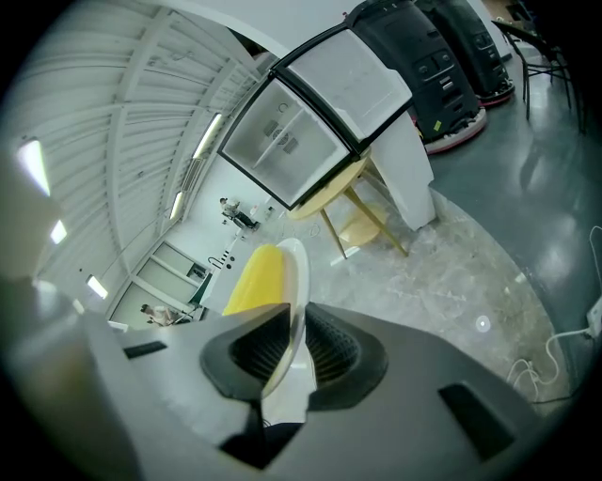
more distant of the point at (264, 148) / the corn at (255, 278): point at (264, 148)
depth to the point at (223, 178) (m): 3.743
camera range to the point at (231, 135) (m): 0.496
